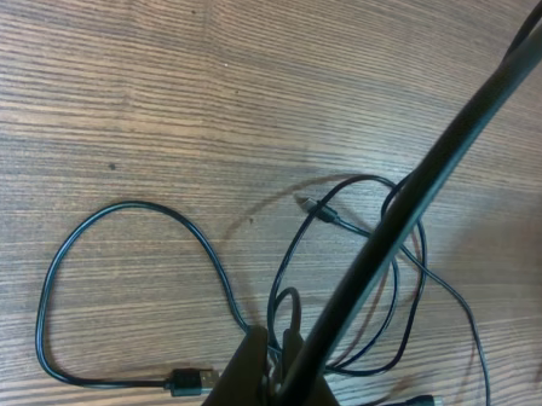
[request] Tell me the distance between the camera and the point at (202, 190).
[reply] Roughly 215 millimeters.
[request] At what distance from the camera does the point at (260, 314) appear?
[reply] Roughly 242 millimeters.
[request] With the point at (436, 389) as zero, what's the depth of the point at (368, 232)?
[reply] Roughly -57 millimeters.
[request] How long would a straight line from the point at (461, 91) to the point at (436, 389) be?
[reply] Roughly 243 millimeters.
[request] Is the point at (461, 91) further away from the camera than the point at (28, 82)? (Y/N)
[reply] Y.
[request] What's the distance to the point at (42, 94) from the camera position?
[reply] Roughly 178 millimeters.
